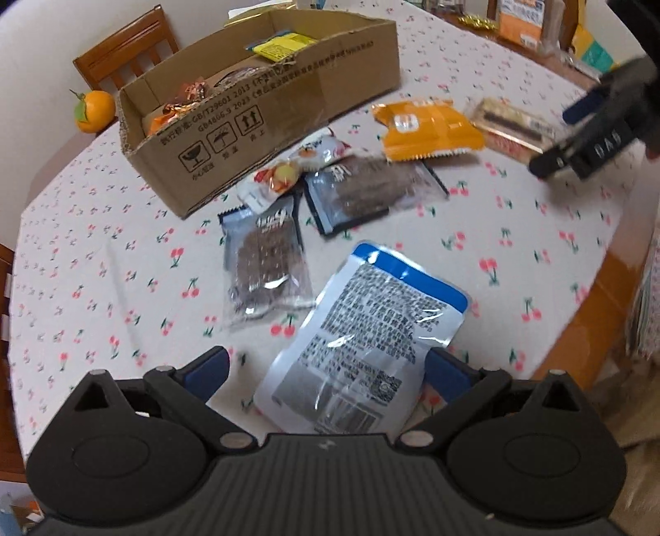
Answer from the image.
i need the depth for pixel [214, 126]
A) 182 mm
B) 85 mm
A) 182 mm
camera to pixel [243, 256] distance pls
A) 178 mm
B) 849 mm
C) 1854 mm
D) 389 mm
A) 178 mm
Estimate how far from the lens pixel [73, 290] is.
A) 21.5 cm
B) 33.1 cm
A) 21.5 cm
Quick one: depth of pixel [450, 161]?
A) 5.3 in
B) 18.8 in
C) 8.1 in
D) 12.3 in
C) 8.1 in
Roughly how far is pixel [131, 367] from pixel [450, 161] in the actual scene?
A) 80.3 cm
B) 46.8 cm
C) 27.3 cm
C) 27.3 cm
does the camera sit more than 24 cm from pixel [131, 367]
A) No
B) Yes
A) No
